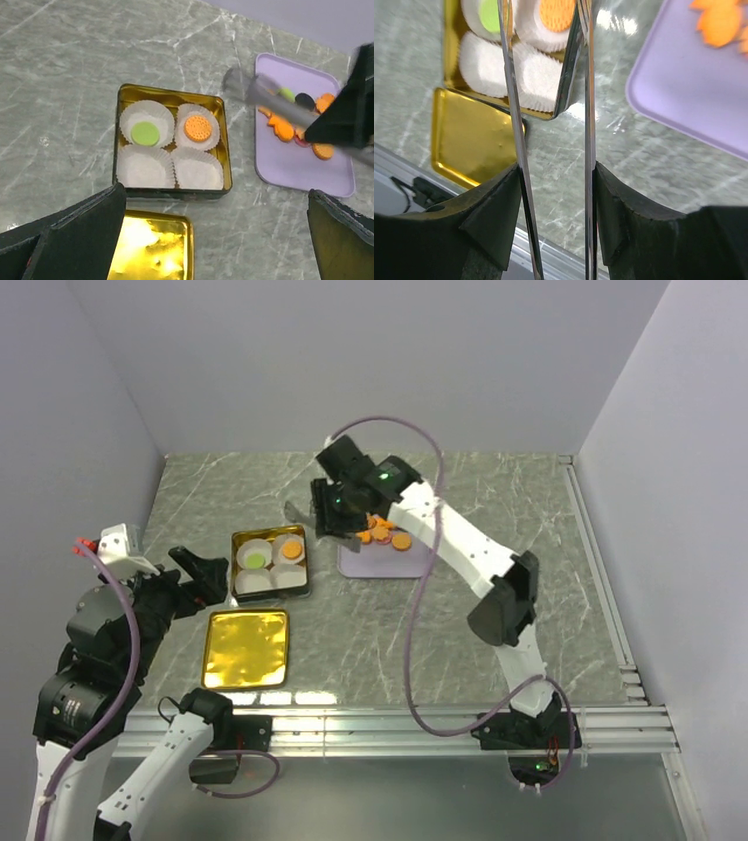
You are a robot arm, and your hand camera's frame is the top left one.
remaining end effector advance to the orange cookie at pixel <198, 128> = 30.1 centimeters.
hand lateral shift for the green cookie at pixel <145, 132> = 12.9 centimeters left.
left or right from the fingertips to the orange cookie at pixel <198, 128> = Left.
